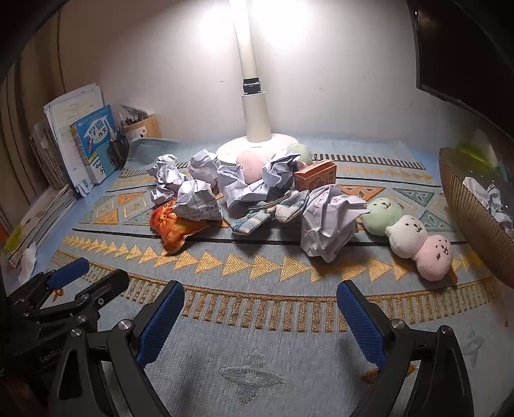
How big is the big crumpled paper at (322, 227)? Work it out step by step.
Actual size ≈ 6.1 cm
Edges: (306, 254), (344, 193)
Size in pixels = √((344 - 306)² + (254 - 193)²) = 72 px
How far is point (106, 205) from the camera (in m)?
0.314
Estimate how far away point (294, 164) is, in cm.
22.2
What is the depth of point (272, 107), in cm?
37.3
